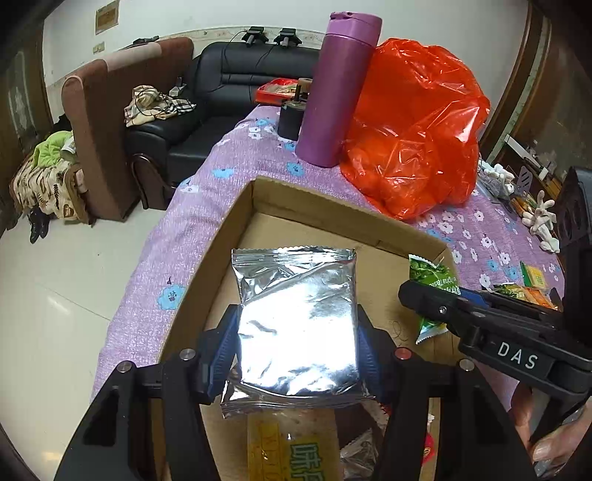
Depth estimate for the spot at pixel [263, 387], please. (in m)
Approx. 0.085m

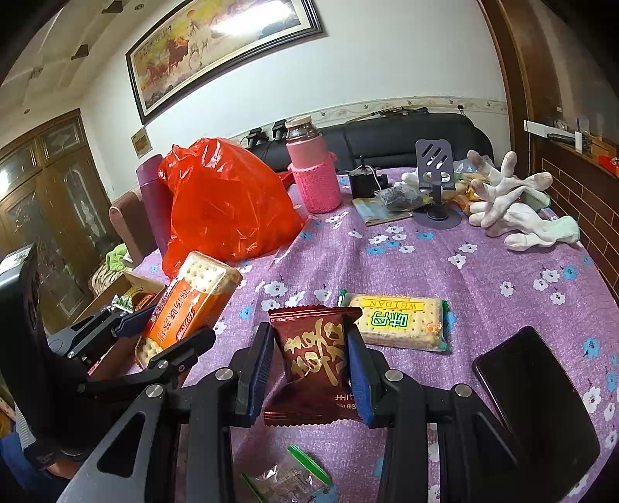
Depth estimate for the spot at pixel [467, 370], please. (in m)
Approx. 0.142m

